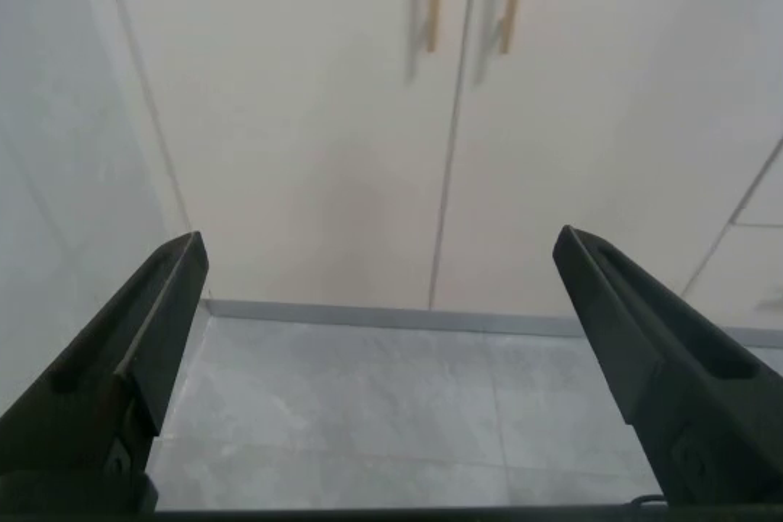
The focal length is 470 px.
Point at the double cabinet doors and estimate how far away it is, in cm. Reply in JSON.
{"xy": [467, 160], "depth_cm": 63.5}
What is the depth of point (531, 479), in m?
0.718
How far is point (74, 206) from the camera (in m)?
0.541
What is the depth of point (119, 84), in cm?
60.8
